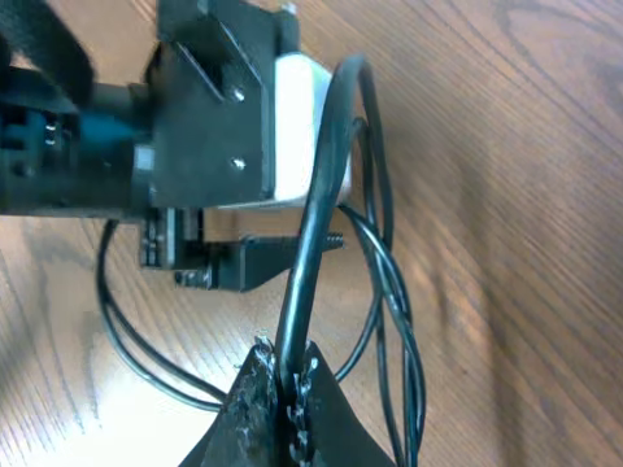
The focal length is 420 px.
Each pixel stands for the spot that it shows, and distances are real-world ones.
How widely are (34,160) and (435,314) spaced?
0.901 feet

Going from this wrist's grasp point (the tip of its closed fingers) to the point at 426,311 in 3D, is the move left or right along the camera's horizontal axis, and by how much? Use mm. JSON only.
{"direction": "right", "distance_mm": 93}

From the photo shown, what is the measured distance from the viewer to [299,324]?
0.09 metres

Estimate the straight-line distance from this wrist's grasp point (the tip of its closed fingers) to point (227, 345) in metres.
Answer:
0.24

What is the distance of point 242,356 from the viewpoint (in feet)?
1.05

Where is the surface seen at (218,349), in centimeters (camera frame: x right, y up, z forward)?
(-7.2, -9.0, 32.2)

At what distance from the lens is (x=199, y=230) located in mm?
172

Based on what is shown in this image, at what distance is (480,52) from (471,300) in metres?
0.23

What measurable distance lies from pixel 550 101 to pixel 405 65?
4.91 inches

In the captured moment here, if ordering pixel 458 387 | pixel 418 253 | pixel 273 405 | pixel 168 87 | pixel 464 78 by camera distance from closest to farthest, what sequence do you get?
1. pixel 273 405
2. pixel 168 87
3. pixel 458 387
4. pixel 418 253
5. pixel 464 78

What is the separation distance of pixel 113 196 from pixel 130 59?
0.32m

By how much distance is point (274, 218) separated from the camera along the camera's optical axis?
351 millimetres

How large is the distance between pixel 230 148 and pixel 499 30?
37.1cm

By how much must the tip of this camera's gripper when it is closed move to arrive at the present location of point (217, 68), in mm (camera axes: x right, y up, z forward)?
(-20, 84, 28)

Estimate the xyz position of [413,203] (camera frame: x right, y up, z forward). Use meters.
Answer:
(0.081, 0.025, 0.348)

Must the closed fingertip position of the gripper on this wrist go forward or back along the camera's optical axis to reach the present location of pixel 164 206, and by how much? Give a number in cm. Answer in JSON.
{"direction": "forward", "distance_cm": 6.5}

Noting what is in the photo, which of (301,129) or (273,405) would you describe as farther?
(301,129)

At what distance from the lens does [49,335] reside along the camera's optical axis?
1.089 ft

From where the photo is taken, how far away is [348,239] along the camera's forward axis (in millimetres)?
342

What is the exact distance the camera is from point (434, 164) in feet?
1.17

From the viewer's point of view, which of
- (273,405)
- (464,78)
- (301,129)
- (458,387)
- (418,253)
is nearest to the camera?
(273,405)

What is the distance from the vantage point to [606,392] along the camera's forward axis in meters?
0.30

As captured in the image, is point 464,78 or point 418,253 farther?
point 464,78

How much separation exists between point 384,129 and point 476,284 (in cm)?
14.9

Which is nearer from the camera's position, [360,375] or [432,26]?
[360,375]

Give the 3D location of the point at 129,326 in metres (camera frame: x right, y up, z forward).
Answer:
(-0.148, -0.076, 0.331)

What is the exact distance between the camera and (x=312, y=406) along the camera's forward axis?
0.224 ft
